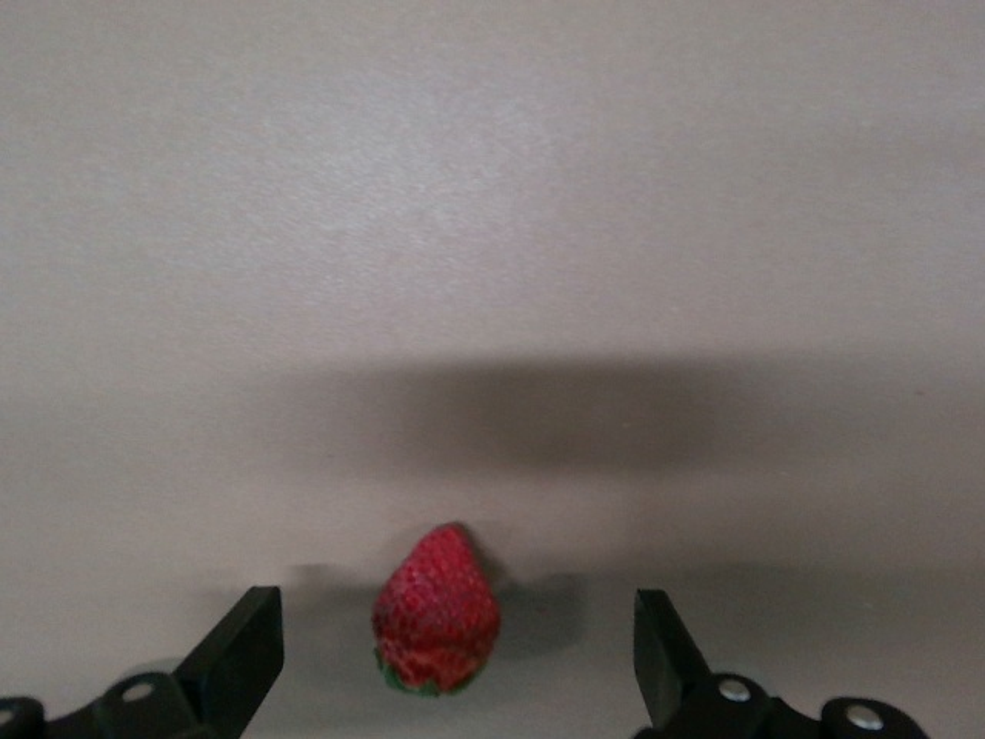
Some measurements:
Prompt: What's the actual width across the strawberry?
(A) 56 mm
(B) 29 mm
Response: B

Prompt: How far off is the strawberry from whoever took this picture?
(A) 141 mm
(B) 300 mm
Response: A

